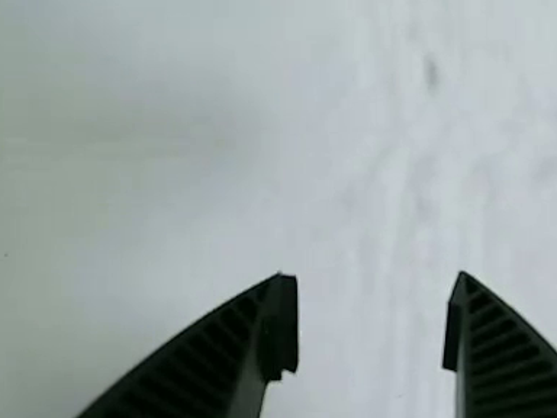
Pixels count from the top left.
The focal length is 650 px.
Is the spot at pixel <171, 315> more remote from the camera than the spot at pixel <453, 151>?
A) No
B) Yes
B
quick check: the spot at pixel <350, 405> or the spot at pixel <13, 417> closer to cam?
A) the spot at pixel <350, 405>
B) the spot at pixel <13, 417>
A
Can you tell how far the spot at pixel <369, 31> is from the camera?
A) 0.206 m
B) 0.354 m
A
Compute the norm of the vector from the spot at pixel <350, 405> to the spot at pixel <199, 291>.
A) 0.065 m
B) 0.030 m
C) 0.143 m
A
Depth to the spot at pixel <382, 350>, please.
A) 0.135 m
B) 0.216 m
B
How far into the scene is the spot at pixel <199, 291>, counting from the camera?
A) 0.231 m
B) 0.151 m
A
Checking: how far is the spot at pixel <13, 417> from the spot at pixel <453, 151>?
A) 0.087 m
B) 0.190 m
B
